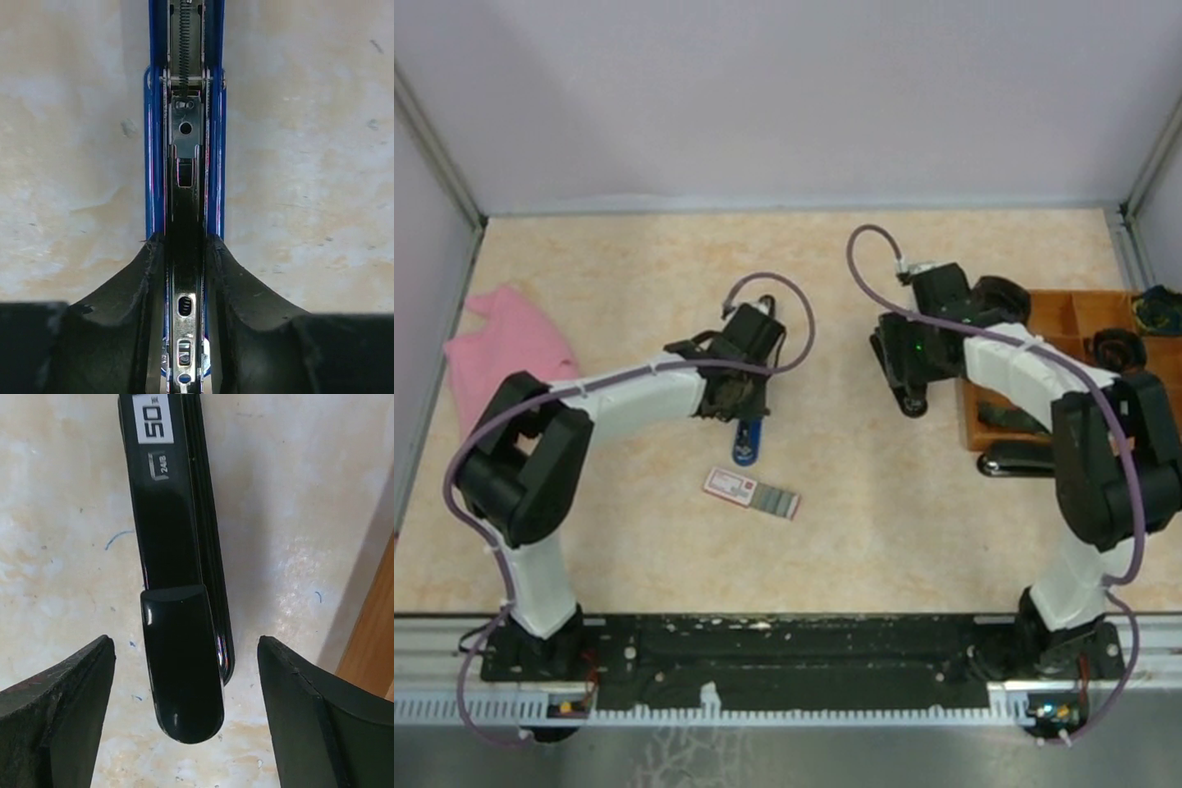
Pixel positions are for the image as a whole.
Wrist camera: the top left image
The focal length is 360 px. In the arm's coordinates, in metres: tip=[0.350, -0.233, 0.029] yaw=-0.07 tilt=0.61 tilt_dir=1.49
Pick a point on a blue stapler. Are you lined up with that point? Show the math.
Blue stapler: pixel (183, 163)
Where the gripper would land if it went straight down: (186, 243)
Error right in the image ≈ -0.002 m
Error up in the image ≈ 0.037 m
Image right, in the arm's axes = (cos(yaw), sin(yaw)) = (cos(-0.07), sin(-0.07)) = (0.998, -0.070)
Image up, in the arm's axes = (-sin(yaw), cos(yaw)) = (0.070, 0.998)
Move = error right · image right + error up · image up = -0.002 · (0.998, -0.070) + 0.037 · (0.070, 0.998) = (0.001, 0.037) m
Goal = tip + move = (0.350, -0.233) + (0.001, 0.037) = (0.351, -0.196) m
Length of the move = √(0.001² + 0.037²) = 0.037 m
Lined up (within 0.02 m)? 0.037 ≥ 0.02, so no
